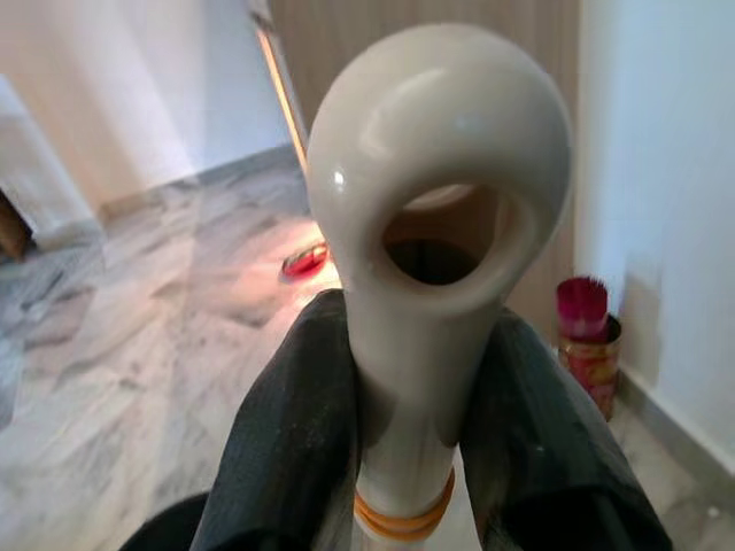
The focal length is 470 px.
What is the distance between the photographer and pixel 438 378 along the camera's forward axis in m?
0.067

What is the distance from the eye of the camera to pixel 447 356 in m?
0.064

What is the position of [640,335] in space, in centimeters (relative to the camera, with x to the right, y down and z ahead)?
(48.2, 11.2, 83.5)

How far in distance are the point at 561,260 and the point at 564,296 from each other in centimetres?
12.6

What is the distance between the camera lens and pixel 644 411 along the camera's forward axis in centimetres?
86.9

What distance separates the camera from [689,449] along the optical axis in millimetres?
799

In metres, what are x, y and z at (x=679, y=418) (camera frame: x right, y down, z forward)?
(0.529, 0.249, 0.800)

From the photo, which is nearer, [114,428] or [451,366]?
[451,366]

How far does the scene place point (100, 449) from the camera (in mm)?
1142

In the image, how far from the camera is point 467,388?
0.237 ft

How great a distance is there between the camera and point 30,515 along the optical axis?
3.368ft

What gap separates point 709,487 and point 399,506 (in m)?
0.943

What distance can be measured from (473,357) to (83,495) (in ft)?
4.152

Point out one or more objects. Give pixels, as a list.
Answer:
- cream broom handle [436, 231]

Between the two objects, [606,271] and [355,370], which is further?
[606,271]

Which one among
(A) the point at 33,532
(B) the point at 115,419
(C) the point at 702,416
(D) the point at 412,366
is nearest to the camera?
(D) the point at 412,366

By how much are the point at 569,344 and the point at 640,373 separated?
175mm

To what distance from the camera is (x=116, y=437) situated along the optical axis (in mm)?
1159
